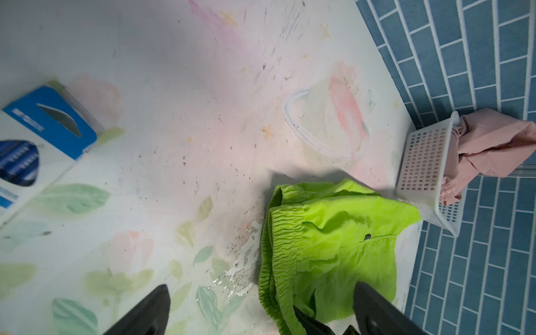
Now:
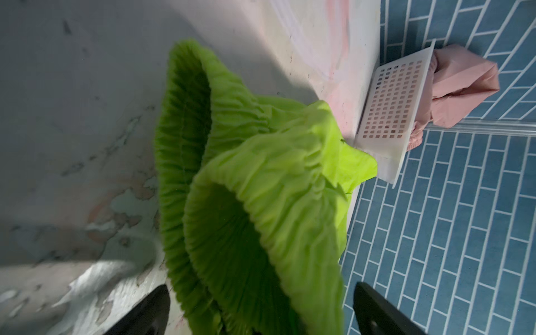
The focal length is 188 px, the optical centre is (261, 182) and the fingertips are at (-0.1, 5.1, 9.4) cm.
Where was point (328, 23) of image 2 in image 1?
[344, 132]
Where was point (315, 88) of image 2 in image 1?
[340, 166]
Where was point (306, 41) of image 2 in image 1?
[329, 147]
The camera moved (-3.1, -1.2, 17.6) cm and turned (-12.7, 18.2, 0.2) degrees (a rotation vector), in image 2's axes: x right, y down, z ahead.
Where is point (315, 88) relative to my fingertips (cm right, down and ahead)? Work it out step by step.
Same point in image 1: (340, 166)
Lens distortion: small
Corrected for the turn = (340, 166) rotated by (12.7, -18.2, -0.2) degrees = (278, 125)
Parallax in x = 278 - 315 = -37 px
Pixels from centre = 278 - 261 = 17 px
Depth = (focal length × move right - pixels from centre × move ahead) / parallax = (188 × (-3.1) - 17 × 17.6) / (-37) = (-582.8 - 299.2) / (-37) = -882 / (-37) = 23.8 cm
Right of the camera ≈ 6.9 cm
Down from the camera ≈ -11.1 cm
Offset = (right, down, depth) - fingertips = (6.9, -11.1, 23.8) - (-0.1, 5.1, 9.4) = (7.0, -16.2, 14.4) cm
Is that point where the fingertips would close? no
